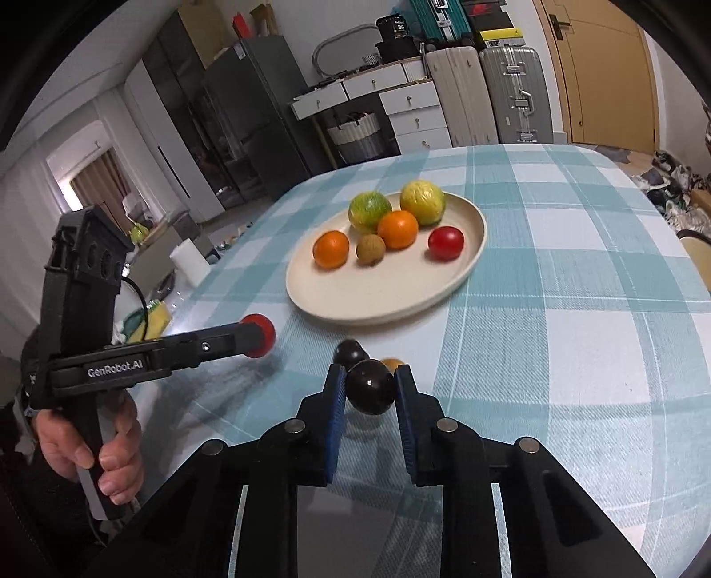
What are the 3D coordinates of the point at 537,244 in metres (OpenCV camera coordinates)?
(0.158, -0.059, 0.216)

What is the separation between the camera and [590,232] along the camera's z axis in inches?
7.97

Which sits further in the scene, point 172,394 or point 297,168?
point 297,168

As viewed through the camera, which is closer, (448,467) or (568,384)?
(448,467)

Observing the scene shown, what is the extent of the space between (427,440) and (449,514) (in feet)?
0.095

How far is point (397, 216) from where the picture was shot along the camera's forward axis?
0.257 m

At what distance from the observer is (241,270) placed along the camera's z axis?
38.5 cm

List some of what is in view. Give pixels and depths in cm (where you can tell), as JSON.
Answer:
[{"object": "plate", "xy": [391, 294], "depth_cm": 23.2}, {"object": "dark round fruit", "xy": [370, 387], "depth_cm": 11.8}, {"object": "brown longan", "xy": [392, 363]}]

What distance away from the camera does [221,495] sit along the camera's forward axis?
52 millimetres

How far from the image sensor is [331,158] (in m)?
1.890

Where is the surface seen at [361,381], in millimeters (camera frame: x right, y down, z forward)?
(-3, 33, 119)

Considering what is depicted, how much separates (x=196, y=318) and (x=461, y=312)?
352 millimetres

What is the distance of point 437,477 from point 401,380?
0.048 metres

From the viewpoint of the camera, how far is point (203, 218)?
285.3cm

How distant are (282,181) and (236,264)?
6.482 feet

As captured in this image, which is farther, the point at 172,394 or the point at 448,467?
the point at 172,394

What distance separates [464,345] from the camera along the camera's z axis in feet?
0.583

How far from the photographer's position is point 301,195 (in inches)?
21.36
